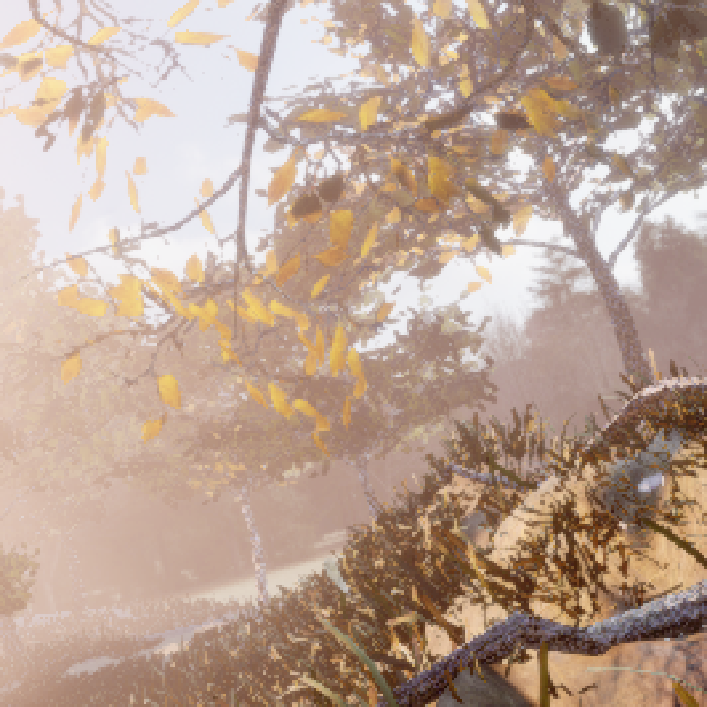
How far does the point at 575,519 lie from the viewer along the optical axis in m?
9.25

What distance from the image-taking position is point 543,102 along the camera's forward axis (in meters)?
17.3

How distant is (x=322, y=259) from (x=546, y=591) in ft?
40.7

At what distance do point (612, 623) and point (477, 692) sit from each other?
108 cm

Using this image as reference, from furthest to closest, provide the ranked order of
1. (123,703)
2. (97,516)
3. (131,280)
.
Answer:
(97,516) > (123,703) > (131,280)

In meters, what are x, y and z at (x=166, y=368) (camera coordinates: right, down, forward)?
(-11.81, 0.67, 52.42)

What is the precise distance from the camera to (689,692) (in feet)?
15.8

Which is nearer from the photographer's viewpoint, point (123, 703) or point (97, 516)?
point (123, 703)

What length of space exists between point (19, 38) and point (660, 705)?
14443mm

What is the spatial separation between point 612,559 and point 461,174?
21.7 metres

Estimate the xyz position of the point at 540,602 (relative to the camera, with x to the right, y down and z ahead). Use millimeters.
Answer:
(1536, 2038, 7469)

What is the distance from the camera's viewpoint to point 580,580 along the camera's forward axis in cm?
691

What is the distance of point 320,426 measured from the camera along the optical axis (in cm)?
1899

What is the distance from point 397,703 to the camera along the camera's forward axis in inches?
204

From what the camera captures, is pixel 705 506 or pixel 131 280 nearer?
pixel 705 506

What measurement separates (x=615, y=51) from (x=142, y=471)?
44026 millimetres

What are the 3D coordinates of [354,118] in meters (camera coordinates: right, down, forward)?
(-0.04, -8.62, 30.17)

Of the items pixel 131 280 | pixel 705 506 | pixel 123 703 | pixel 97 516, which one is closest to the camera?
pixel 705 506

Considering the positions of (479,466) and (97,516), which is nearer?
(479,466)

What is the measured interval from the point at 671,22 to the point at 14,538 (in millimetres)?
65517

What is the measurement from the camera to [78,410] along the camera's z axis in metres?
45.5

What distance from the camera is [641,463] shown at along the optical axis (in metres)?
8.83

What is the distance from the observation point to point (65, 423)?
43.8 metres
